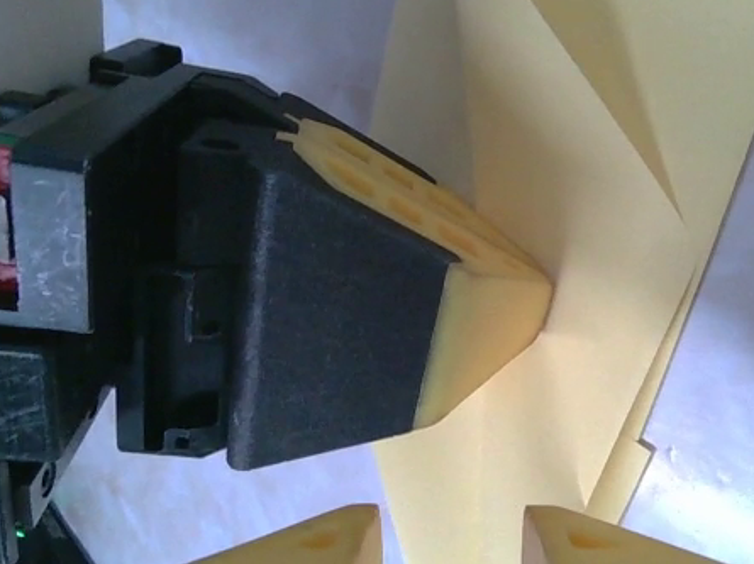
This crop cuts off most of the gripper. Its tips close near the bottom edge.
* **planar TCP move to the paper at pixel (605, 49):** right 31 mm; up 57 mm
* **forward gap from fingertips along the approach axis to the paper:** 71 mm
